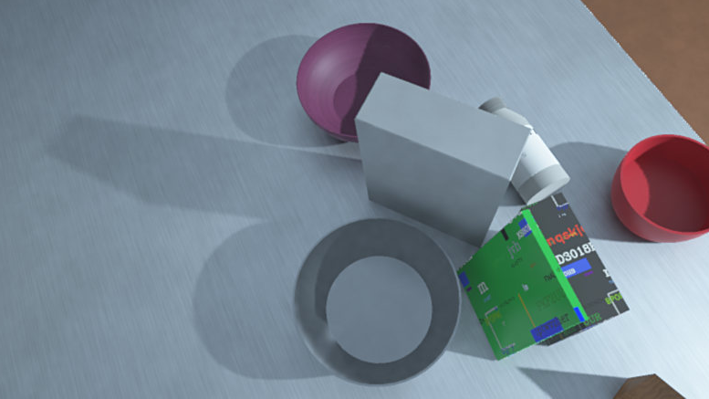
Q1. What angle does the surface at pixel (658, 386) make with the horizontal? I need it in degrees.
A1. approx. 64°

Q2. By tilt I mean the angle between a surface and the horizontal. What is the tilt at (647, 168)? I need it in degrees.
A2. approx. 0°

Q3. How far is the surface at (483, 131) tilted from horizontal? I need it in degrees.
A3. approx. 0°

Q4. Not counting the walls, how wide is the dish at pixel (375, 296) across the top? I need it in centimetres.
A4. approx. 13.2cm

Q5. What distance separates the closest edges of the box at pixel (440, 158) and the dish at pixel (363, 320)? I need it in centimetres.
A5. approx. 2.0cm

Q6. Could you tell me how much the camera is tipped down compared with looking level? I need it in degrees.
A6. approx. 68°

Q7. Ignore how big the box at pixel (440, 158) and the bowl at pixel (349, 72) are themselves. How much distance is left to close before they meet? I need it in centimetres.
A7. approx. 1.1cm

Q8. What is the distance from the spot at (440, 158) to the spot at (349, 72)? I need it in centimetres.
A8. approx. 23.9cm

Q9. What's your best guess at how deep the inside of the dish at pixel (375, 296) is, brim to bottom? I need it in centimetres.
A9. approx. 5.0cm

